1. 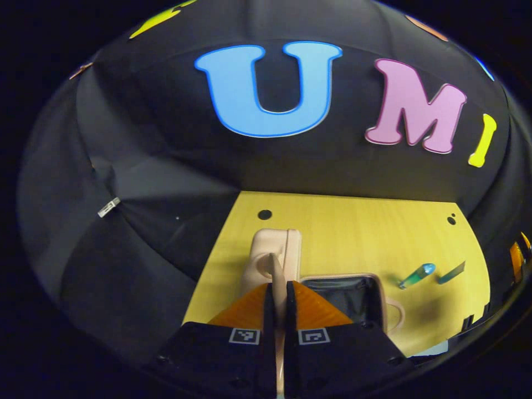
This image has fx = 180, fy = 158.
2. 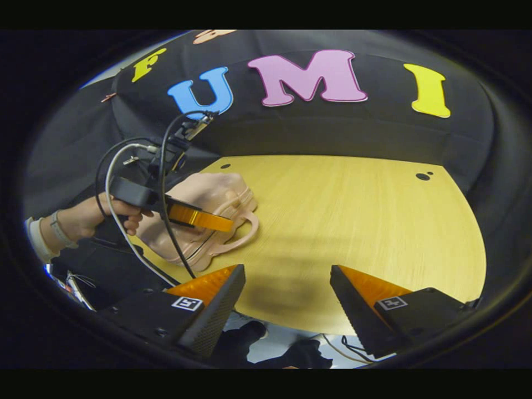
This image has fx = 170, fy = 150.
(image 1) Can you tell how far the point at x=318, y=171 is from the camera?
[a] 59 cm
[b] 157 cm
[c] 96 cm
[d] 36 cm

[a]

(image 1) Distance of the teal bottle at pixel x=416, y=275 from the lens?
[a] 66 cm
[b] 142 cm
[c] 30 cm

[c]

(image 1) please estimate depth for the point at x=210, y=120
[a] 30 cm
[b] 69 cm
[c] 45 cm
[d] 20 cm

[c]

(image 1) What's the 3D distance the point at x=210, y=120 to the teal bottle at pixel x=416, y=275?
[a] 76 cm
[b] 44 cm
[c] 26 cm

[a]

